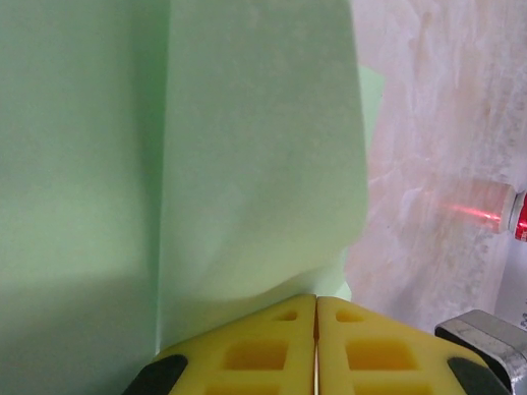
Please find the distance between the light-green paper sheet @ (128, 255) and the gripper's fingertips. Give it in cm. 5.0
